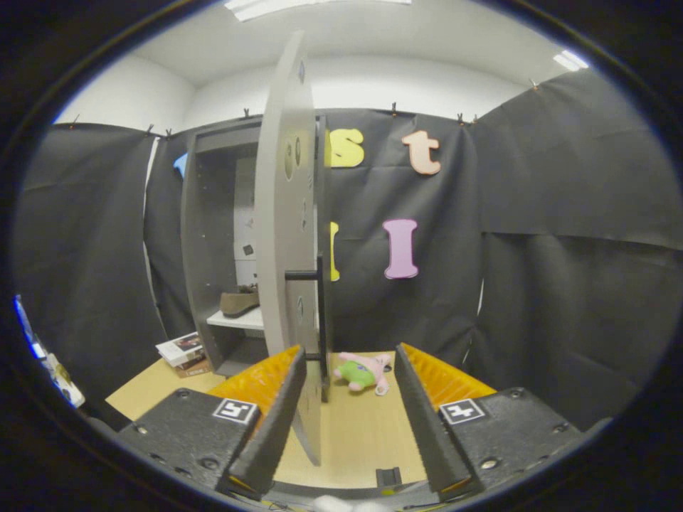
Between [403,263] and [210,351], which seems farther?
[403,263]

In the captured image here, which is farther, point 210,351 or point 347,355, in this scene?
point 347,355

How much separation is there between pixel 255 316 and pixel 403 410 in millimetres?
579

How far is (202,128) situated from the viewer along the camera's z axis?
3.366ft

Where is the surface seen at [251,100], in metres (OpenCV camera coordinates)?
(-0.566, -1.113, 1.052)

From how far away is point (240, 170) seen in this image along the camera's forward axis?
806 mm

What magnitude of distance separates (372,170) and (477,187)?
0.587 m

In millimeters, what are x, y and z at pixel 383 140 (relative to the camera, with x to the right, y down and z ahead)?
(209, -691, 1060)

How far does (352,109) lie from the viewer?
103.9cm

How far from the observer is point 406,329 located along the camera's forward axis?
1.144 metres

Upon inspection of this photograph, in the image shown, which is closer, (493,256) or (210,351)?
(210,351)

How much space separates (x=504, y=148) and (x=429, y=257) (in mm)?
769

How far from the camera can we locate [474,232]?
108.7 centimetres

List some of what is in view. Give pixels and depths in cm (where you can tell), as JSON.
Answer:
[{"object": "wooden floor", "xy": [356, 433], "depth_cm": 46.0}, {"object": "dark bar handle", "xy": [321, 323]}, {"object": "plush toy", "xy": [364, 372], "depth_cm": 69.7}, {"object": "shoe cabinet door", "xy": [284, 235]}]

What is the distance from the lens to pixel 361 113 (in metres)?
1.041

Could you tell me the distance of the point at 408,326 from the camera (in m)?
1.142

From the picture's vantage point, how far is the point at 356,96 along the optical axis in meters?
1.052

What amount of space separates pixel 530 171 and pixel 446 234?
1.882ft
